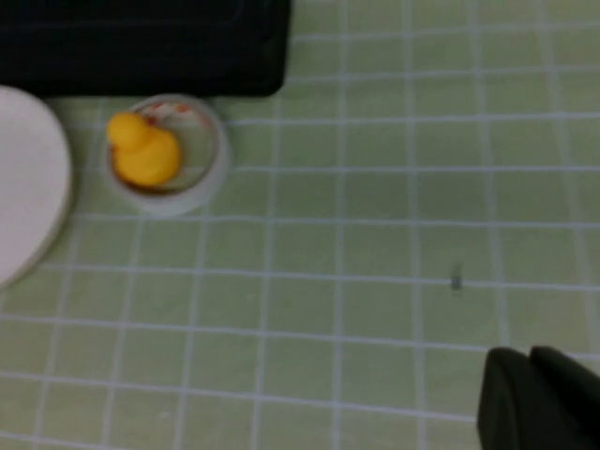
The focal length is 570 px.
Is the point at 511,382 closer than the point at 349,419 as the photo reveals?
Yes

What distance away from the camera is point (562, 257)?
0.342 m

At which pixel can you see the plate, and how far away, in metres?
(24,177), 0.443 metres

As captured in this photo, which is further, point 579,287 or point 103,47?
point 103,47

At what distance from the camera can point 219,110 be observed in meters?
0.432

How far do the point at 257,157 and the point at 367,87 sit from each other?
0.314 ft

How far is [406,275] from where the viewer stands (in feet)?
1.165

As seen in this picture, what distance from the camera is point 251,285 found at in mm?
372

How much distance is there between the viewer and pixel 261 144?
1.356 ft

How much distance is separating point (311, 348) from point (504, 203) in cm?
15.2

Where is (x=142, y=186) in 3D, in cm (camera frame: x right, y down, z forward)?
(-11.1, -3.8, 40.8)

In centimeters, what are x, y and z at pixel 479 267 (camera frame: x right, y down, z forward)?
(11.1, 1.8, 34.8)

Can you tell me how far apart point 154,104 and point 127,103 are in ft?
0.133

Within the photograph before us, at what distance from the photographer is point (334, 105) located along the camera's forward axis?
415 millimetres

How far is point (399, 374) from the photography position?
13.12 inches

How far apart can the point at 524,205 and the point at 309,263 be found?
0.140m

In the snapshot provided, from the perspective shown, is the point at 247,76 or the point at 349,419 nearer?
the point at 349,419

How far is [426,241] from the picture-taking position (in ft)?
1.186
